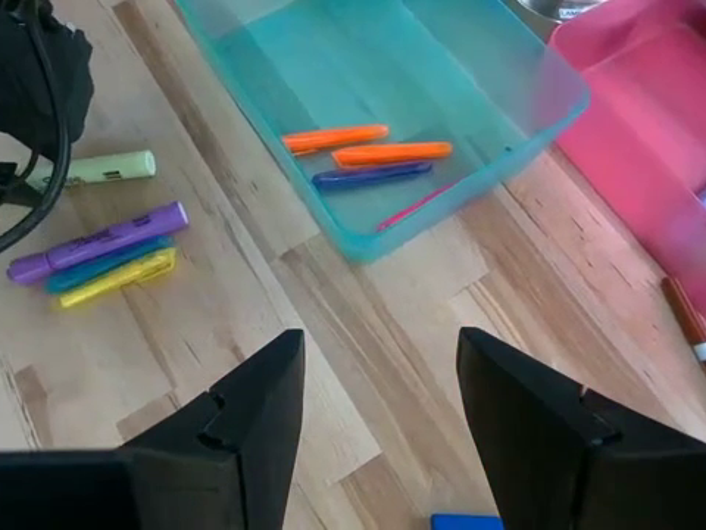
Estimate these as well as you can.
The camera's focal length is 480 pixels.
As viewed by the camera, the gripper fingers sit, relative to the yellow-green marker at (128, 167), on the right.
As seen in the photo, from the pink bin at (687, 64) the gripper is off to the left.
In the camera's frame, moving the blue bin at (428, 66) to where the yellow-green marker at (128, 167) is takes 8.9 inches to the left, 3.5 inches down and 1.6 inches back.
Considering only the image's vertical axis, the way the pink bin at (687, 64) lies from the yellow-green marker at (128, 167) is up.
